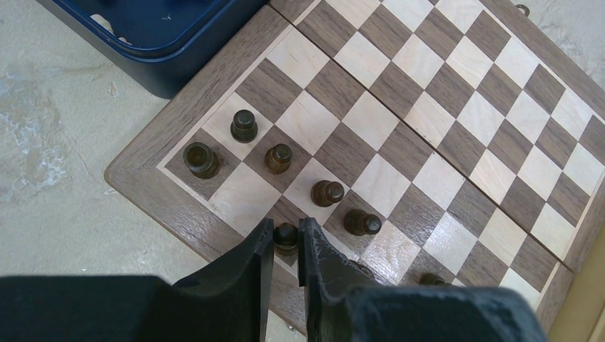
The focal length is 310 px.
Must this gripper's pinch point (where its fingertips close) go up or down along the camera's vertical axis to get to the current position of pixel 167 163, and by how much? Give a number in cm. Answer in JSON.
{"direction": "up", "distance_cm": 3.1}

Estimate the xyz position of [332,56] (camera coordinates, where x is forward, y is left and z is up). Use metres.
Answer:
(0.198, -0.016, 0.076)

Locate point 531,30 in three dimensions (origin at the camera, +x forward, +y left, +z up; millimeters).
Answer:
(239, -177, 113)

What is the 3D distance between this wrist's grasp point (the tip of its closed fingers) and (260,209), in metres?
0.035

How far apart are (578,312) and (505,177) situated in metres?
0.102

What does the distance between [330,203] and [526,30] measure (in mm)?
213

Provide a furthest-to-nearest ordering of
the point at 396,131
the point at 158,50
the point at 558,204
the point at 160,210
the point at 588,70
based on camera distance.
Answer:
1. the point at 588,70
2. the point at 558,204
3. the point at 396,131
4. the point at 160,210
5. the point at 158,50

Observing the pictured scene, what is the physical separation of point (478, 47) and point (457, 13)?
0.096 feet

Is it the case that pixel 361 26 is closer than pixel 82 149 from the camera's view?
No

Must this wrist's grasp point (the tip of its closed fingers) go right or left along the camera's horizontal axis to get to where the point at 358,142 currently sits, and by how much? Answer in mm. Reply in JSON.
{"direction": "right", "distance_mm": 40}

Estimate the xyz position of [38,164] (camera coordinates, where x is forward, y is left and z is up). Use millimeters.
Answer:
(178, 158, 6)

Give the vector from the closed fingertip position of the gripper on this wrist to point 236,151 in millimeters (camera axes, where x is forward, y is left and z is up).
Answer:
(30, 33, 38)

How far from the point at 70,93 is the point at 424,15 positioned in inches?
9.49

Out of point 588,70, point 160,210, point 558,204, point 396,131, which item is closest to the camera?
point 160,210

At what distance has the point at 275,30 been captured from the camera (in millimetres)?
192

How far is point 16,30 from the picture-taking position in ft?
0.605

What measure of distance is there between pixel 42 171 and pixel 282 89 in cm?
14.9

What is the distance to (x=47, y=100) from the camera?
0.600 feet

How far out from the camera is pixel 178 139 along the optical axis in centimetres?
17.2

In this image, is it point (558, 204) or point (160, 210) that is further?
point (558, 204)

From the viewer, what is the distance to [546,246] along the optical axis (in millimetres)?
216

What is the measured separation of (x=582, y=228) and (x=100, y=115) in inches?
13.49

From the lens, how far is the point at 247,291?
7.8 cm

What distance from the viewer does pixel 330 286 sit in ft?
0.232

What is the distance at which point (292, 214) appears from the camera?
0.181m

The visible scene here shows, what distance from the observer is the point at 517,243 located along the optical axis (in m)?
0.211

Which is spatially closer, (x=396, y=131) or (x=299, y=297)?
(x=299, y=297)
